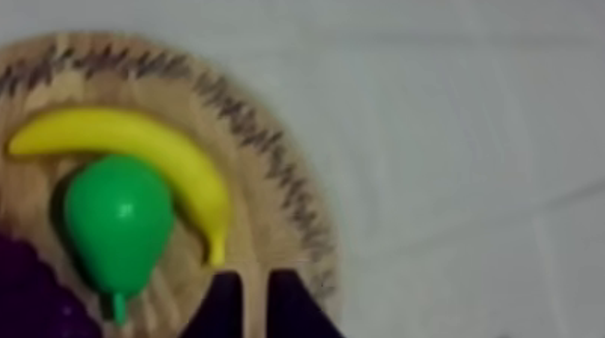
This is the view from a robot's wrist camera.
**Distance of pixel <219, 9> from the lens, in centimeters?**
~45.7 cm.

**Distance of the pear at pixel <115, 224> from the lens, in centimeters?**
~31.9 cm.

**Distance of pixel <154, 207> from the lens, in centimeters?**
~33.2 cm.

**Distance of pixel <132, 41> from the lens, in centimeters?**
~40.3 cm.

**Distance of pixel <133, 127> from the lens, in centimeters?**
~35.8 cm.

**Distance of pixel <584, 215> from the lens, in centimeters?**
~61.1 cm.

